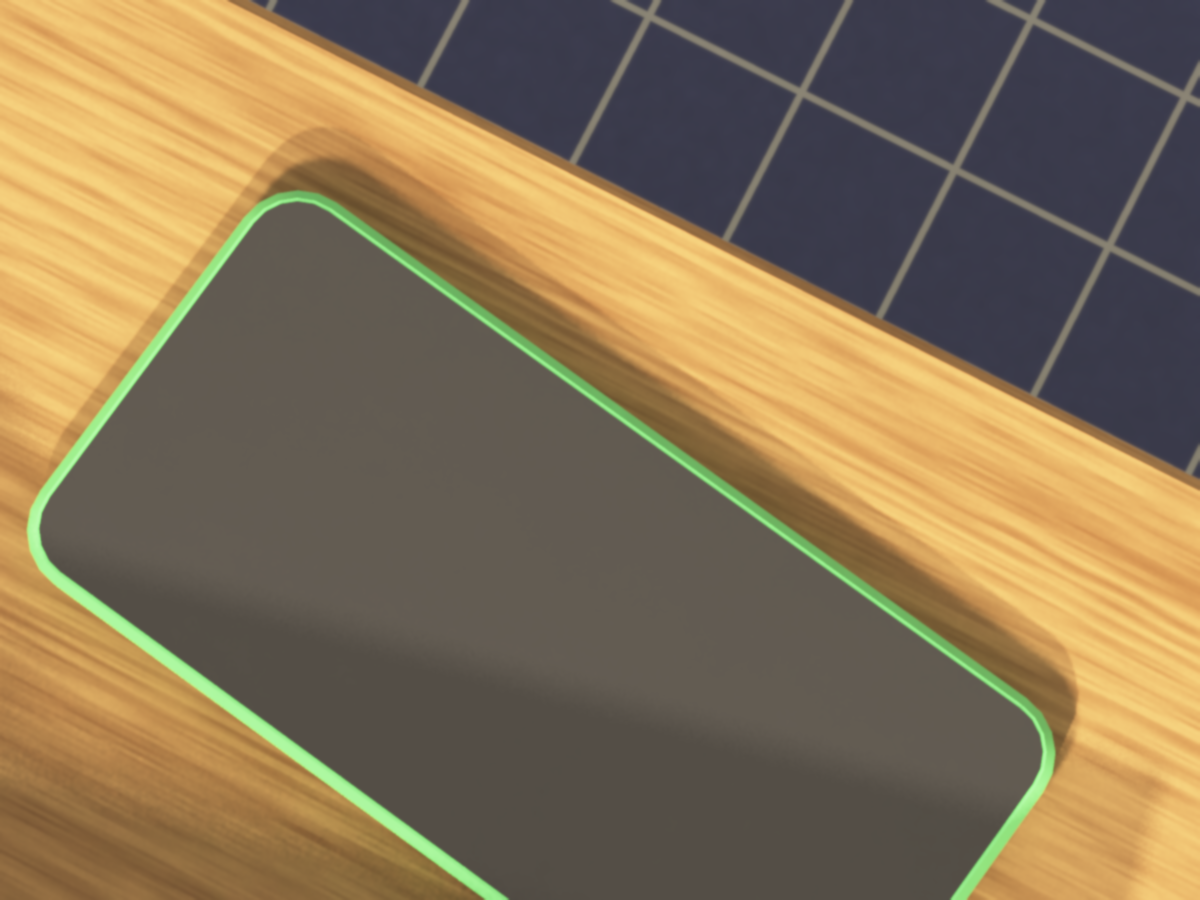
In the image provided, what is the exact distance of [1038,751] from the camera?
78.9 cm

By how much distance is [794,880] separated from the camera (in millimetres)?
786

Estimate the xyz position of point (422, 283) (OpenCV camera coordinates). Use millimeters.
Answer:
(-28, -27, 799)

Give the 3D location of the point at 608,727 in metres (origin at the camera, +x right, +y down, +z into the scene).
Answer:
(0.001, 0.044, 0.790)

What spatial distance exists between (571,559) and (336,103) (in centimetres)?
8.5

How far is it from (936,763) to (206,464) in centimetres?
12.5

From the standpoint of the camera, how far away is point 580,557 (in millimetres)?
793

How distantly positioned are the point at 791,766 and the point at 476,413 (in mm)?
75

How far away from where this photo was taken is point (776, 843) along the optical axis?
2.582ft

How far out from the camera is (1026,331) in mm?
1571

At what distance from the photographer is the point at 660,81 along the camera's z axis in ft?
5.192

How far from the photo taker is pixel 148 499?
795 mm

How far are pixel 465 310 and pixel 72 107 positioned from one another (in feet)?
0.241

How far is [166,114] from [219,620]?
0.277 feet

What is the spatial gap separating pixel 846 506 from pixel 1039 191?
0.786 meters

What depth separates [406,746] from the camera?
2.590ft

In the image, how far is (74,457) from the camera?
0.796 metres

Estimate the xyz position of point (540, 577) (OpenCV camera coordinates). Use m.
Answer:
(-0.009, 0.020, 0.793)
